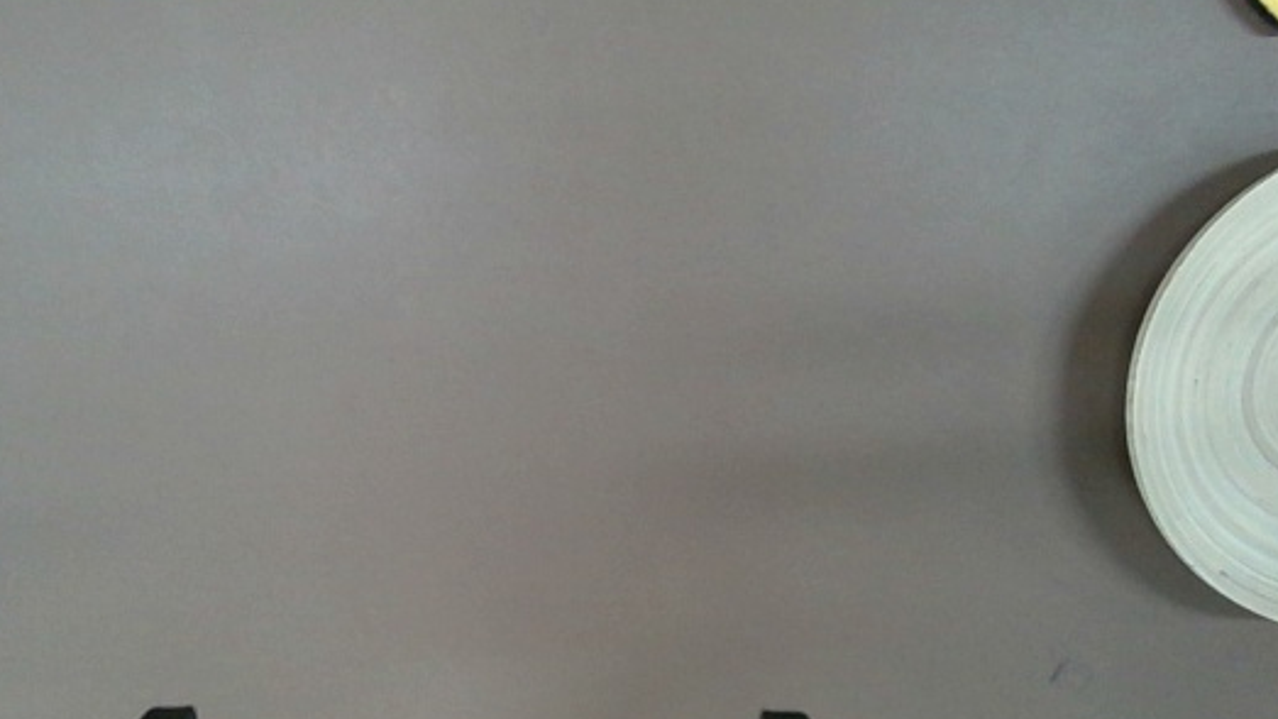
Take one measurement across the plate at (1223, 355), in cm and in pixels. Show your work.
Actual size: about 23.7 cm
Edge pixels: (1219, 211), (1219, 590)
Size in the image = 590 - 211 = 379 px
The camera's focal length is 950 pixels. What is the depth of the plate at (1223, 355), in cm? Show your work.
Depth = focal length * actual size / size in the image = 950 * 23.7 / 379 = 59.4 cm
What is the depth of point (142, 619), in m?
0.641
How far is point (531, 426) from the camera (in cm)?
60.9
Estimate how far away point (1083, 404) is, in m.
0.599
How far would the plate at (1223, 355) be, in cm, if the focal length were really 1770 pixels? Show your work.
Depth = focal length * actual size / size in the image = 1770 * 23.7 / 379 = 110.7 cm
